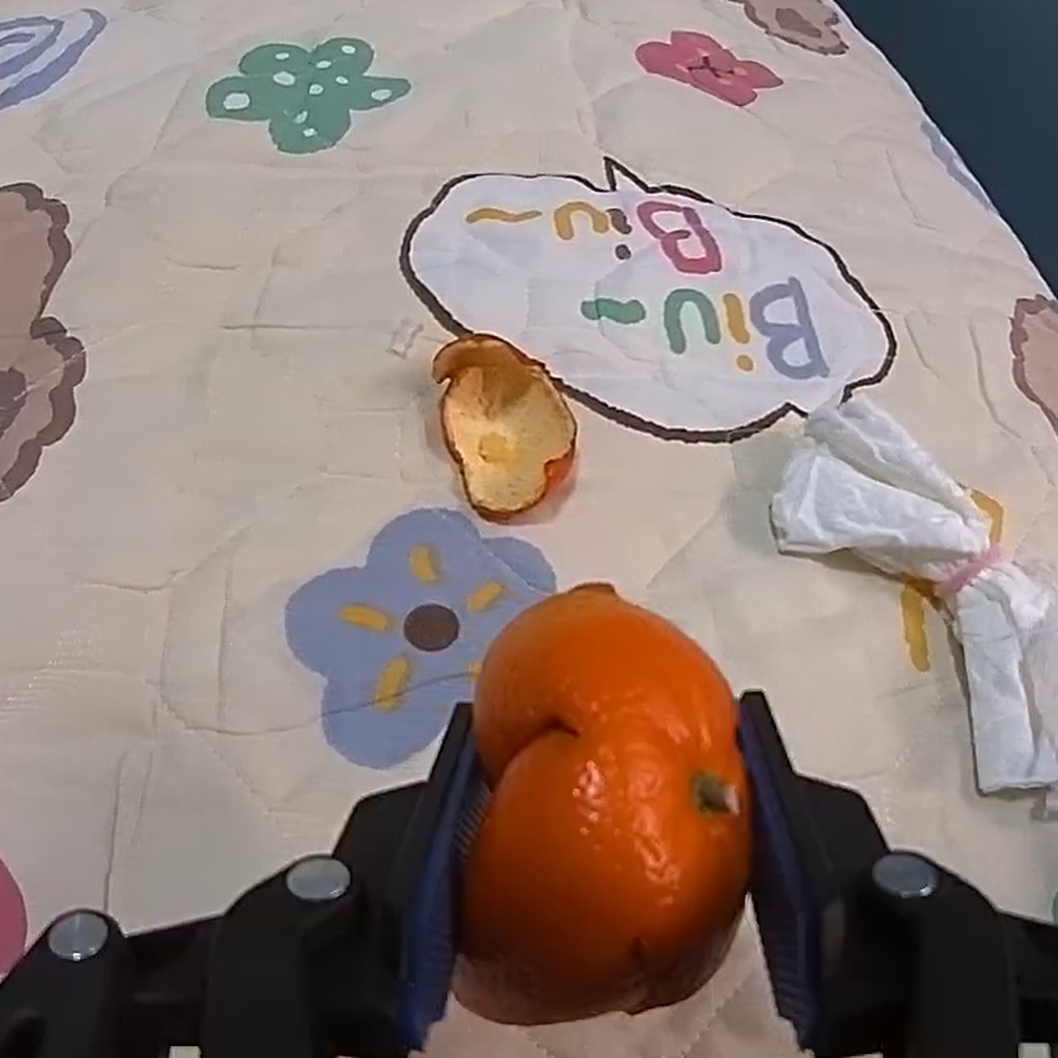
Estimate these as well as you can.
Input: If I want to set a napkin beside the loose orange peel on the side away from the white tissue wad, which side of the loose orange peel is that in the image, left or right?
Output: left
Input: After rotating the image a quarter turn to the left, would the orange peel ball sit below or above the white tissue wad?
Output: below
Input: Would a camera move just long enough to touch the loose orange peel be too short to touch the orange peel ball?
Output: no
